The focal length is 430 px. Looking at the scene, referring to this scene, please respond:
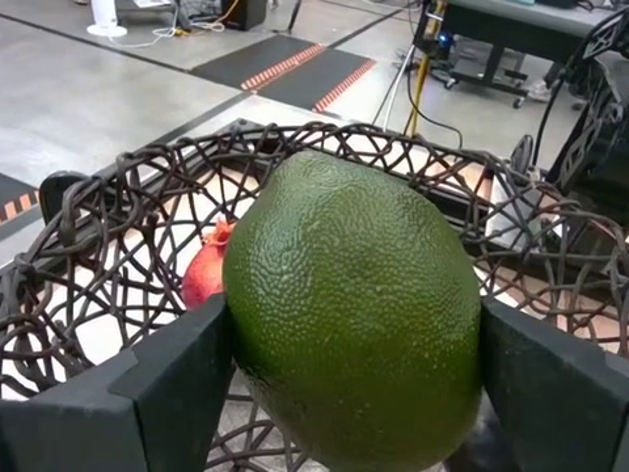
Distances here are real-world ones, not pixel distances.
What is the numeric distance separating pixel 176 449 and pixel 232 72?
3.16 m

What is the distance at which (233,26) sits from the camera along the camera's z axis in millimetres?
3746

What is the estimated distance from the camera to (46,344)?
0.16m

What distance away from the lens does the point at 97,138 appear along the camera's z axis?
2089 millimetres

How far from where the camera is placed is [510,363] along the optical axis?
88 mm

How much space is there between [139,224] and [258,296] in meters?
0.18

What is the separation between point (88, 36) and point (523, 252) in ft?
12.10

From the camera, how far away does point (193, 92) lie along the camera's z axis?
8.646ft

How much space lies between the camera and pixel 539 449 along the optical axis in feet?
0.26

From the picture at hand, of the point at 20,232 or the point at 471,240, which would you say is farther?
the point at 20,232

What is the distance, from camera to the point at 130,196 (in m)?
0.24

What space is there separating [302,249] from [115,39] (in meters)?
3.71

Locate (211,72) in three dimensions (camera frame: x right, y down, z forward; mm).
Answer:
(-705, -1117, 2909)

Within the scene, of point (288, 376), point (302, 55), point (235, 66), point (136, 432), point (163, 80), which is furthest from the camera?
point (302, 55)

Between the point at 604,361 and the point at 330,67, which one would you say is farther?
the point at 330,67

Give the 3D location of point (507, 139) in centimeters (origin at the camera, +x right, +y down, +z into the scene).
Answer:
(125.4, -62.5, 274.2)

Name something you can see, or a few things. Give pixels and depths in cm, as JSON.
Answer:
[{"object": "green avocado", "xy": [350, 308], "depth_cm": 8.6}]

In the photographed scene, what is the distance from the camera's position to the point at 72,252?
190 mm
